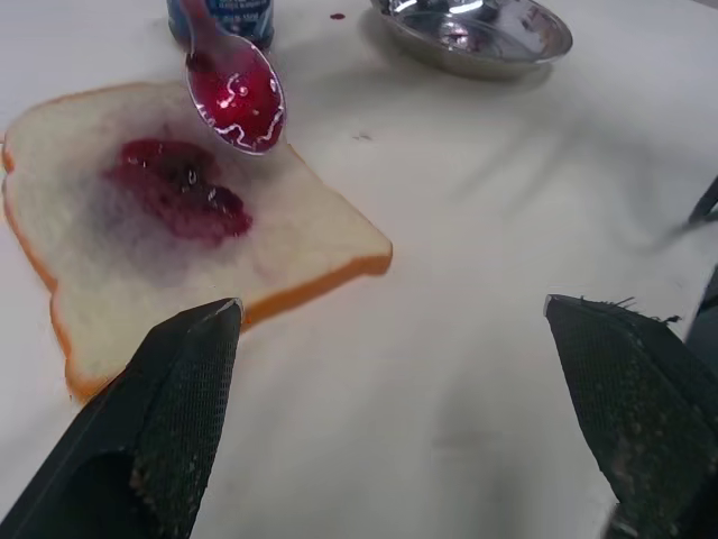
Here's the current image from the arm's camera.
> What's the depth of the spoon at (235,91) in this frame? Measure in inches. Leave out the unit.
5.7
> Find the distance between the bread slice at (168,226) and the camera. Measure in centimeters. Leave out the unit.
15.2
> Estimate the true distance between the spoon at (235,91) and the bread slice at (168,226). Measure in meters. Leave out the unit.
0.051
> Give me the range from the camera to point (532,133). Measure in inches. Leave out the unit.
10.2
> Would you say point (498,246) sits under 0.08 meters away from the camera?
no
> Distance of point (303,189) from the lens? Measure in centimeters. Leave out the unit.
17.8
